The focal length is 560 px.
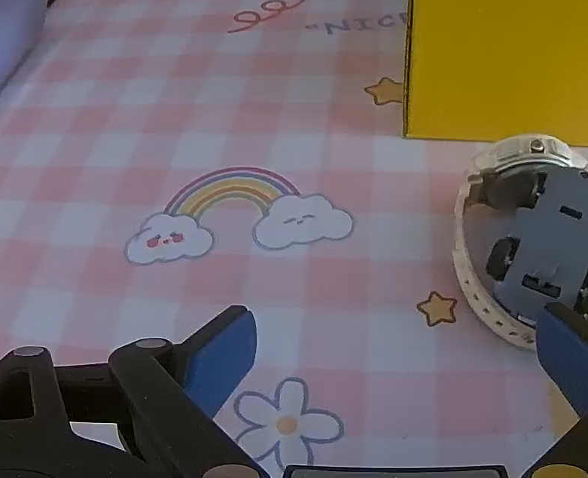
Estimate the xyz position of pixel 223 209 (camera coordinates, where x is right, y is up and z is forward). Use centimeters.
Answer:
(-3.2, 1.3, 25.5)

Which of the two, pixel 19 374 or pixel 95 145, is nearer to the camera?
pixel 19 374

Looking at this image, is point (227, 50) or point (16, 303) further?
point (227, 50)

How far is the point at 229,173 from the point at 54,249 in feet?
0.304

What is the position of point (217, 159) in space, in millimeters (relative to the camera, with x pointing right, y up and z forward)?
(-38, 38, 276)

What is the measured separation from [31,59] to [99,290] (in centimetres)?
21.9

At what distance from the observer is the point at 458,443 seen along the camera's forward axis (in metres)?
0.178

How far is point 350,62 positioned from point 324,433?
0.699 feet

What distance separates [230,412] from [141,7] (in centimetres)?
31.4

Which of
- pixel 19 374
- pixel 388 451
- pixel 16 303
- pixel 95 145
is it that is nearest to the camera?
pixel 19 374

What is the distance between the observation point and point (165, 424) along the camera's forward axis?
7.8cm

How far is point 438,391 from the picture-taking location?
19.1 cm

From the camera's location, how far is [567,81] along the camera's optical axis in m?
0.224

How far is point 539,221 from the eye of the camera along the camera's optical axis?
180 millimetres

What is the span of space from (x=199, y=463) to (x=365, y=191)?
0.641ft

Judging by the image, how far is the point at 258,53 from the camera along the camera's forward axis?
330 mm

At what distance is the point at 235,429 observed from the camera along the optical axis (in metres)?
0.192

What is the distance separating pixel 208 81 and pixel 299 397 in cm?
19.7

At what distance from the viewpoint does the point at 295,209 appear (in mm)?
251

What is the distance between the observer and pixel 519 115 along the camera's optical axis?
0.247 meters

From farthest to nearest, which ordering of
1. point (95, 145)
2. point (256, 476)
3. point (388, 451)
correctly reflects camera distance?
point (95, 145) > point (388, 451) > point (256, 476)

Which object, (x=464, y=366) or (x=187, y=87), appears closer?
(x=464, y=366)

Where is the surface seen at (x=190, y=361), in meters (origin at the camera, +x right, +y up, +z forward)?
(-0.020, -0.023, 0.106)
